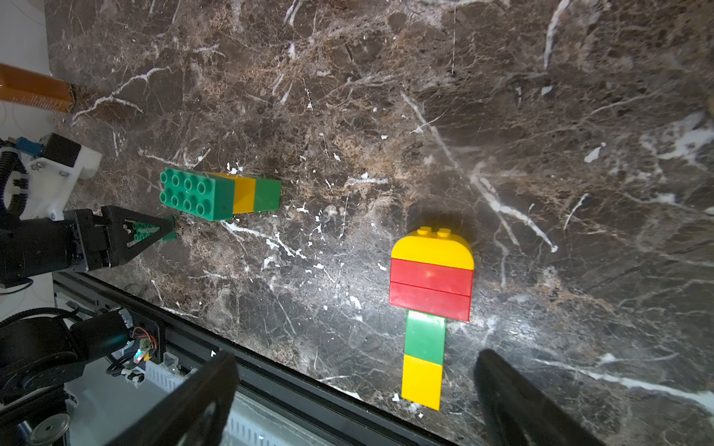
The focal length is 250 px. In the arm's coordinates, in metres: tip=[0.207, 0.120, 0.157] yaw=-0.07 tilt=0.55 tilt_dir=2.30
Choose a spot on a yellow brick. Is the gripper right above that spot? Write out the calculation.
Yellow brick: at (422, 372)
Where the gripper would land: (416, 276)
Gap right in the picture ≈ 0.006 m
Gap up in the picture ≈ -0.077 m
Picture right, in the arm's axes = (cos(yaw), sin(yaw)) = (cos(-0.07), sin(-0.07)) = (0.998, -0.070)
Picture up, in the arm's axes = (-sin(yaw), cos(yaw)) = (0.070, 0.998)
Move = gap right * picture right + gap up * picture up = 0.006 * (0.998, -0.070) + (-0.077) * (0.070, 0.998) = (0.001, -0.077) m
New position = tip + move = (0.207, 0.120) + (0.001, -0.077) = (0.208, 0.043) m
Length of the move = sqrt(0.001^2 + (-0.077)^2) = 0.077 m
Lined up (within 0.02 m)? 0.077 >= 0.02, so no
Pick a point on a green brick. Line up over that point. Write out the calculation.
Green brick: at (425, 338)
Where the gripper would land: (416, 276)
Gap right in the picture ≈ 0.008 m
Gap up in the picture ≈ -0.048 m
Picture right, in the arm's axes = (cos(yaw), sin(yaw)) = (cos(-0.07), sin(-0.07)) = (0.998, -0.070)
Picture up, in the arm's axes = (-sin(yaw), cos(yaw)) = (0.070, 0.998)
Move = gap right * picture right + gap up * picture up = 0.008 * (0.998, -0.070) + (-0.048) * (0.070, 0.998) = (0.005, -0.048) m
New position = tip + move = (0.207, 0.120) + (0.005, -0.048) = (0.212, 0.072) m
Length of the move = sqrt(0.005^2 + (-0.048)^2) = 0.048 m
Lined up already (within 0.02 m)? 0.048 >= 0.02, so no
